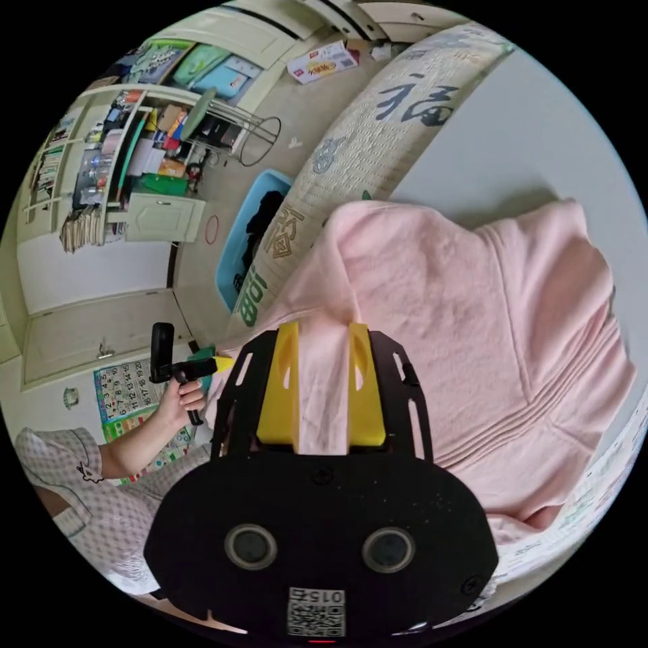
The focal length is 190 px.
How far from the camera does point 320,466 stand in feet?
0.153

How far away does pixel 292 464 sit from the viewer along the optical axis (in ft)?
0.154

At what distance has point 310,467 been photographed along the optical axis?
1.83 inches

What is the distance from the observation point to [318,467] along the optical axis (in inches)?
1.83

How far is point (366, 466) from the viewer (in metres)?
0.046

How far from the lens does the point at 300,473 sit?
4.5 cm
